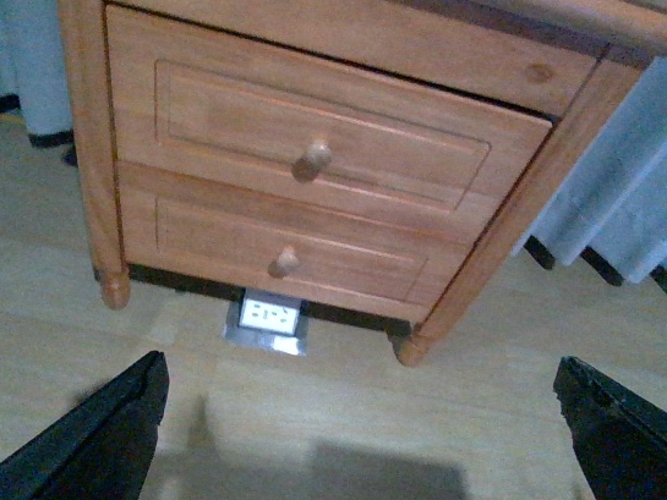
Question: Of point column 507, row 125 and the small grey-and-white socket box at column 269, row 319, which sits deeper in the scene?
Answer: The small grey-and-white socket box at column 269, row 319.

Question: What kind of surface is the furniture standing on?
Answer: It is standing on a pale wooden floor.

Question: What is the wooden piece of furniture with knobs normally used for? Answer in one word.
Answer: Storage

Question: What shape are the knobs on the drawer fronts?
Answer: The knobs are rounded.

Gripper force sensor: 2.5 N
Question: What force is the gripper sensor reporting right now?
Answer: 2.5 N

